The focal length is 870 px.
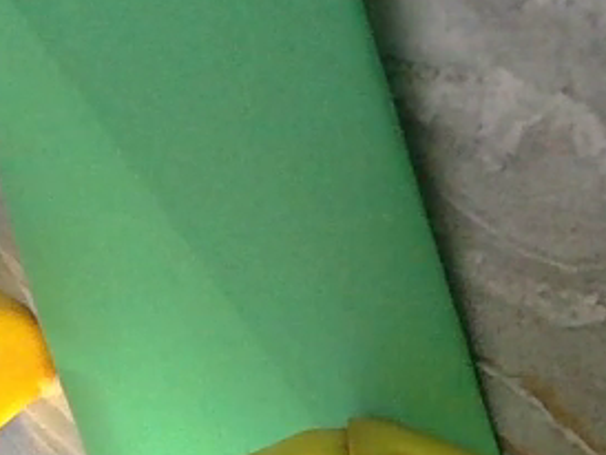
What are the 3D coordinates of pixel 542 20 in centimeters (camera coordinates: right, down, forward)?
(1.7, -1.5, 6.0)

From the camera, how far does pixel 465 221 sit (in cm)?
7.3

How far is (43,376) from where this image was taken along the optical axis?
167 millimetres

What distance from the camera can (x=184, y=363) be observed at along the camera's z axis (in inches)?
4.75

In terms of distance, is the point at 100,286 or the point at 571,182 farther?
the point at 100,286

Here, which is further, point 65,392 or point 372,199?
point 65,392

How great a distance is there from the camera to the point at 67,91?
4.59 inches

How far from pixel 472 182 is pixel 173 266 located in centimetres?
5.2

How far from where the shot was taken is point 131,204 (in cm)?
11.5

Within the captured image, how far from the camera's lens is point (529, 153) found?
0.065 metres

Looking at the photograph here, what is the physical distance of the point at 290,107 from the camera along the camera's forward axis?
3.21 inches

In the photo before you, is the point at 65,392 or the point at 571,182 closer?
the point at 571,182

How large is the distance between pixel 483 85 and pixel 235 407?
6.3cm

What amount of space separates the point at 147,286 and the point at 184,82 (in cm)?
3.7

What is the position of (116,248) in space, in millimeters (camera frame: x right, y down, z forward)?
(-26, 3, 124)

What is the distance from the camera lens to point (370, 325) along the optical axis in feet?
0.281

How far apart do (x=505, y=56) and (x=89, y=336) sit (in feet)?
0.326

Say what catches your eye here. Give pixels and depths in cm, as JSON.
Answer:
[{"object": "paper", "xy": [142, 7], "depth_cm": 9.4}]
